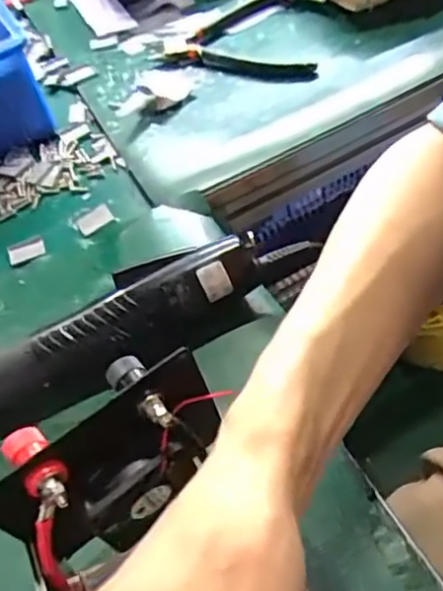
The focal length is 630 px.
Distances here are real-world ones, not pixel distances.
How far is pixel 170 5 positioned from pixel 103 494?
19.39 inches

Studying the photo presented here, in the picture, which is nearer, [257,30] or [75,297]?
[75,297]

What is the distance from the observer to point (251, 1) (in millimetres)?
592

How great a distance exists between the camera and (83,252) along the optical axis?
0.456 metres

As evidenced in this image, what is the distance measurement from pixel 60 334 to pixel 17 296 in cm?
8.5

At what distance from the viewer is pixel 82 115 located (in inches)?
21.23

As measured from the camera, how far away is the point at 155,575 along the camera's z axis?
0.638 feet

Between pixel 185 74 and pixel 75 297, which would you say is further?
pixel 185 74

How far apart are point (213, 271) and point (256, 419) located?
0.557ft

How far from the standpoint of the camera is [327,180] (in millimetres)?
529

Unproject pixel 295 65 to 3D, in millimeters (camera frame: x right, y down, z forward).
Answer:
(64, -192, 533)

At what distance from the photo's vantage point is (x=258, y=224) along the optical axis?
52.9cm

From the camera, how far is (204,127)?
1.702ft

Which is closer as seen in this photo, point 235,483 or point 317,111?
point 235,483

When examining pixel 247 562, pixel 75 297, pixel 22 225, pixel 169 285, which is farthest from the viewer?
pixel 22 225

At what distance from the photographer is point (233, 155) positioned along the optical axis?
0.508m

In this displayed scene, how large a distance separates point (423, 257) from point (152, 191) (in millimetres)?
244

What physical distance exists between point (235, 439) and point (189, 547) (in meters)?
0.039

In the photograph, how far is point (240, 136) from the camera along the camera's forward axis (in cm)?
51.3

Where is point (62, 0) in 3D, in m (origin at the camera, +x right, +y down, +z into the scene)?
(-0.145, -0.278, 0.642)

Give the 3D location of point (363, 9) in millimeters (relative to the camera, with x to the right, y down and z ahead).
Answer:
(122, -243, 536)

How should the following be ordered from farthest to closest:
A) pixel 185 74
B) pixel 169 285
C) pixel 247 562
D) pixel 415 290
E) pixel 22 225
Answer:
pixel 185 74, pixel 22 225, pixel 169 285, pixel 415 290, pixel 247 562

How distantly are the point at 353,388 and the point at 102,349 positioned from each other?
0.565 feet
